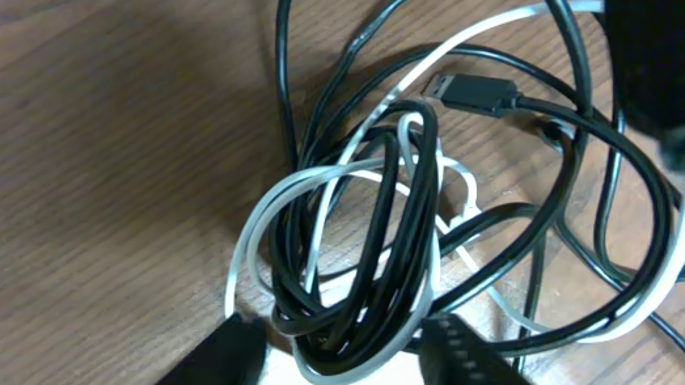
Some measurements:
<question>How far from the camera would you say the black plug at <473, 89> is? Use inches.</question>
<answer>6.9in</answer>
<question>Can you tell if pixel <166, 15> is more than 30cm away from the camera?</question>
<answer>no</answer>
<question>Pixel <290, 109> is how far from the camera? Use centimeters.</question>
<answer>17.7cm</answer>
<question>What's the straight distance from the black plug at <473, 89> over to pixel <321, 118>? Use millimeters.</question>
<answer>65mm</answer>
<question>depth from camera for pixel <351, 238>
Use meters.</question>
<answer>0.185m</answer>
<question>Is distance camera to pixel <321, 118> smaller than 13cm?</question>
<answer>no</answer>
